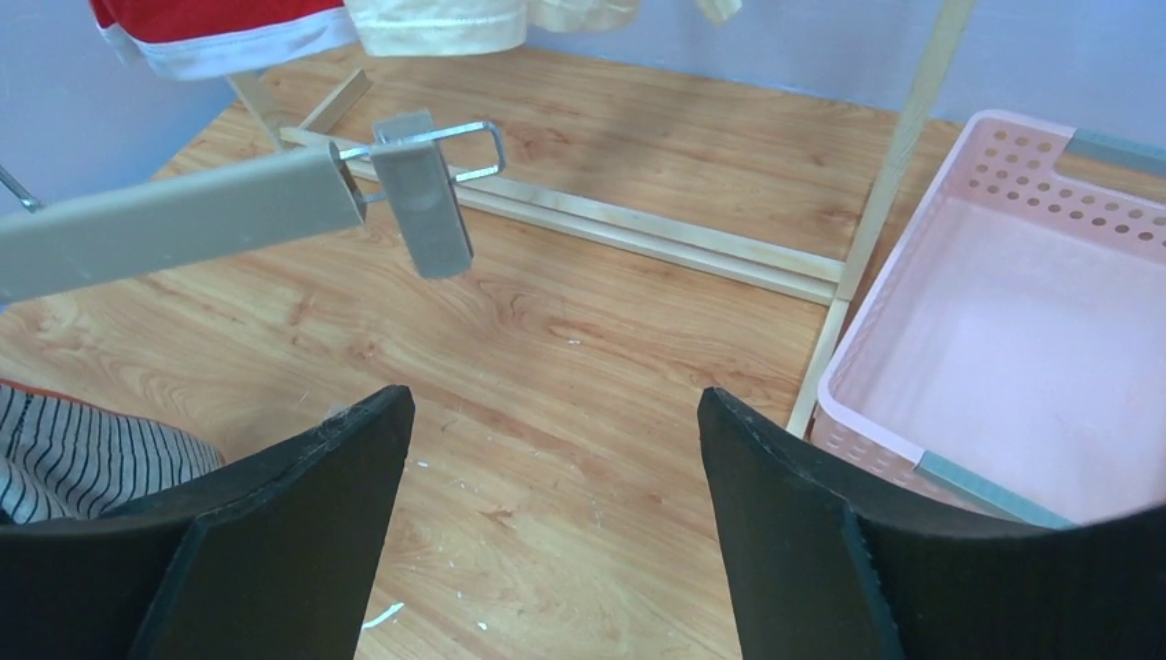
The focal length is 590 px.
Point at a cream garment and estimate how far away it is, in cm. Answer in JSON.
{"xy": [406, 28], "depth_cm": 29.3}
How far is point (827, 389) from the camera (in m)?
0.344
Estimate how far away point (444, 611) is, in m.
0.391
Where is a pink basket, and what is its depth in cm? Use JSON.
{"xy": [993, 385], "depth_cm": 41.2}
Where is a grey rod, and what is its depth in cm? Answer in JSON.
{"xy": [30, 202], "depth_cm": 18.0}
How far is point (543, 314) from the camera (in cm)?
50.6
